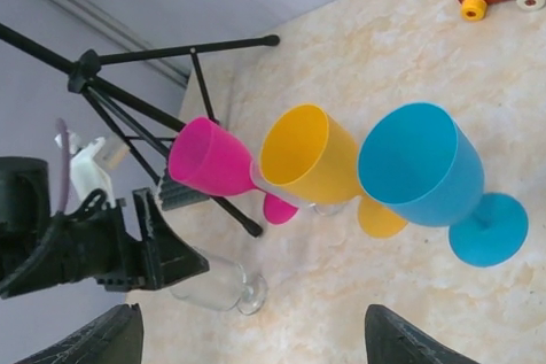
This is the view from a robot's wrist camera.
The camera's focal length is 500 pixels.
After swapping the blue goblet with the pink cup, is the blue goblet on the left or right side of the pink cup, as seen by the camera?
Left

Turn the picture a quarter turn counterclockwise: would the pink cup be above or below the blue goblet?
Below

